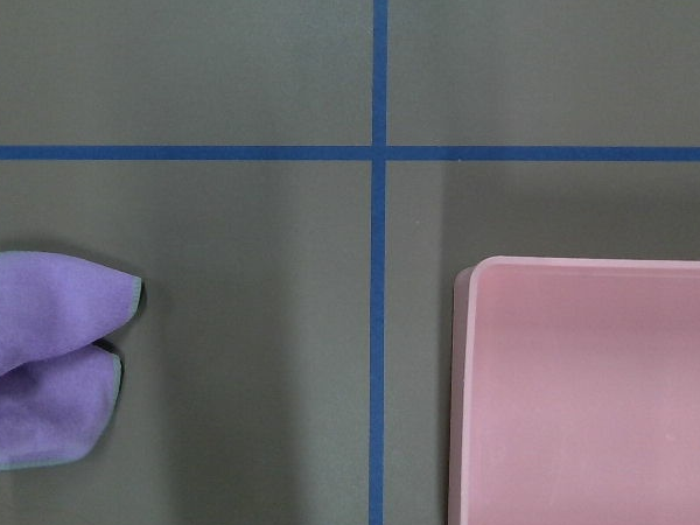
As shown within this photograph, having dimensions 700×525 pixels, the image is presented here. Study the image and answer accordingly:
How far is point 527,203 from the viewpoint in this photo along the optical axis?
0.381 meters

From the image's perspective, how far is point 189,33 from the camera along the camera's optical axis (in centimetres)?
38.3

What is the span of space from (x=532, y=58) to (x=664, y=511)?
336 millimetres

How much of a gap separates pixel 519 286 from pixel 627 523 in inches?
7.33

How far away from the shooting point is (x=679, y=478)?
38.1cm

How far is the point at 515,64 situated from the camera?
0.379 meters

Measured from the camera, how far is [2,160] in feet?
1.273

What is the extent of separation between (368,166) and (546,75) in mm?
142

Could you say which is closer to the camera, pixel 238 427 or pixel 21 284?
pixel 21 284

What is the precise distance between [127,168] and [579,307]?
0.336m

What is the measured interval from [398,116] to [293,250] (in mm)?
121

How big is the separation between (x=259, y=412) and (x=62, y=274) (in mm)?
164

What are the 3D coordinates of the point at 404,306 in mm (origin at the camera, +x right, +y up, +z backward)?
(39, -31, -384)

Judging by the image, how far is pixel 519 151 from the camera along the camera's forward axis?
38.0 cm

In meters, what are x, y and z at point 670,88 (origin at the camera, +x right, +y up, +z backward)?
(0.227, 0.124, -0.377)

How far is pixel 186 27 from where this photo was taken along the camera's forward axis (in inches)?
15.07

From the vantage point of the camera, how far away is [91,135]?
386 mm

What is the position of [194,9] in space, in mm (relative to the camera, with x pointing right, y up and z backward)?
(-110, 179, -382)

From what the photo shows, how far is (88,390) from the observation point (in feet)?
1.209

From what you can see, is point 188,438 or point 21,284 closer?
point 21,284
